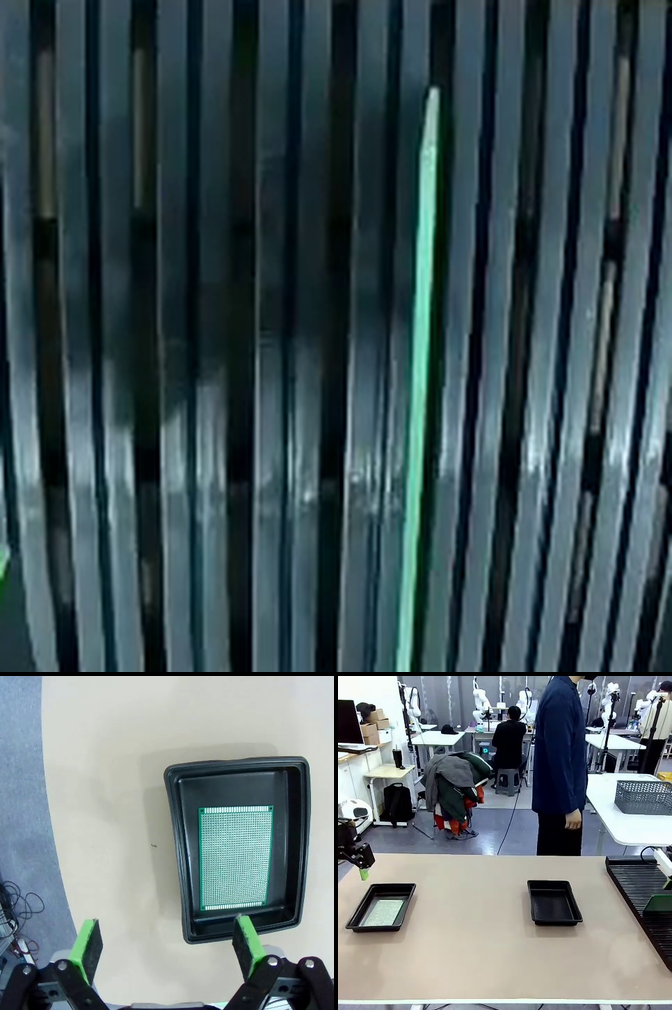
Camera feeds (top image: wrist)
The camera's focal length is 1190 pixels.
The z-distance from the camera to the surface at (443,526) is 21 centimeters.
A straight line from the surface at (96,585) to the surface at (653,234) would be 12 centimeters long.
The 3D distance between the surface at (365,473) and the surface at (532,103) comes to 7 centimeters.
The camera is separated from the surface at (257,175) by 19 centimeters.
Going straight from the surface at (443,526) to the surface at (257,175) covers 7 centimeters.
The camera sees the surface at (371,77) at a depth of 18 centimeters.
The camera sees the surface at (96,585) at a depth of 20 centimeters.
